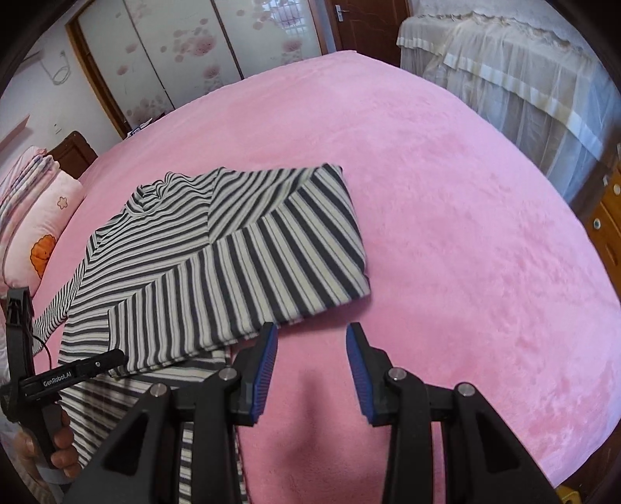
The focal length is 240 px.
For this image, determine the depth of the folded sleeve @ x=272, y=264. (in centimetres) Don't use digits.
Twenty-one centimetres.
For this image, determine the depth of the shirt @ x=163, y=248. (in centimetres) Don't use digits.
Twenty-eight centimetres.
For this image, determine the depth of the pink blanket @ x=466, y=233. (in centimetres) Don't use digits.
Nineteen centimetres.
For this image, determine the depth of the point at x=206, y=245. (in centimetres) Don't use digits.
Twenty-six centimetres.
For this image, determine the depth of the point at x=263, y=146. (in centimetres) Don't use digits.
Thirty-seven centimetres.
